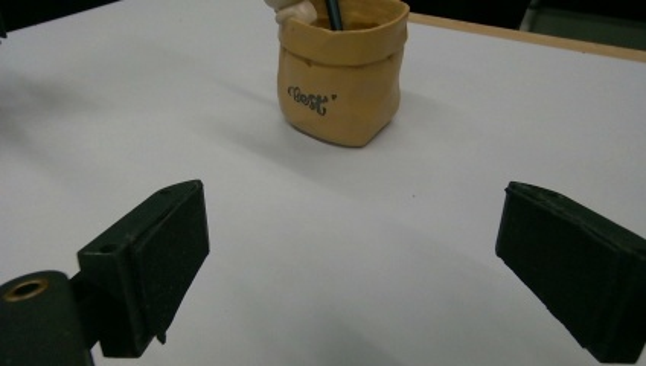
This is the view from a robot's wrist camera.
### Under 0.1 m from the camera, the point at (x=322, y=189)?
No.

### Please tell me the depth of the point at (x=611, y=150) as seen from the camera. Give it in meters.
0.210

### How much more remote from the camera is the point at (x=611, y=25) than the point at (x=517, y=197)? Give it in meters.
1.126

